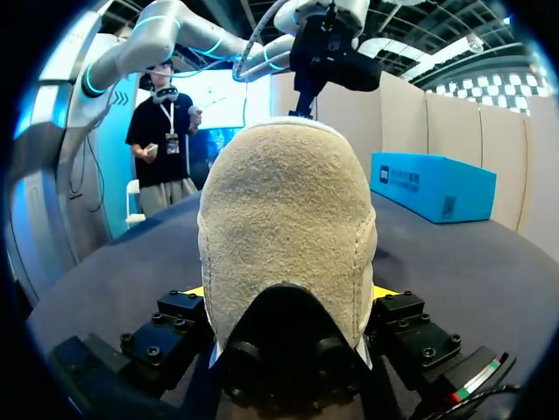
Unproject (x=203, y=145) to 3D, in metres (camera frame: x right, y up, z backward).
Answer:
(-0.879, 0.736, -1.913)

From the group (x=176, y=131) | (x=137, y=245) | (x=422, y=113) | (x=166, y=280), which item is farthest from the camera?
(x=422, y=113)

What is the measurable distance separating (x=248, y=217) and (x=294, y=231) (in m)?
0.017

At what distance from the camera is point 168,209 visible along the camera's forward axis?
437 mm

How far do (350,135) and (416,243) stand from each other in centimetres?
168.5

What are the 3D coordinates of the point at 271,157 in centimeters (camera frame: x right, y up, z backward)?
(-0.3, 1.8, -6.3)

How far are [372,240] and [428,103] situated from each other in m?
2.607

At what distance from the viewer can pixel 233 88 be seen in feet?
4.931

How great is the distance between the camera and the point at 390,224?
11.66 inches

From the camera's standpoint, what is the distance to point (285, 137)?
0.063 meters

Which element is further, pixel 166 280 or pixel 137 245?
pixel 137 245

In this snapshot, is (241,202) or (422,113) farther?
(422,113)

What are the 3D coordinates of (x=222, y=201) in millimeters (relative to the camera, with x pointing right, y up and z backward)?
(-22, 3, -67)

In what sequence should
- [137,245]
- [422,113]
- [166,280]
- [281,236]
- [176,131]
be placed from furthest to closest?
[422,113]
[176,131]
[137,245]
[166,280]
[281,236]

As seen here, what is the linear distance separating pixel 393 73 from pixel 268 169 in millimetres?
4943

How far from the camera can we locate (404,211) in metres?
0.364

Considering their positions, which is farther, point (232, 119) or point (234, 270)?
point (232, 119)

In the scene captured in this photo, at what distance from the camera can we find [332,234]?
6.2cm

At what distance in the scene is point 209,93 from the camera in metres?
1.457

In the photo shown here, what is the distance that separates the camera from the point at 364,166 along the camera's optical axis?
5.425 ft

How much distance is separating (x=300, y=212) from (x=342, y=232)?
0.017 meters

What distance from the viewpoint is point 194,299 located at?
81mm

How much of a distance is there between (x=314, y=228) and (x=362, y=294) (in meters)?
0.034
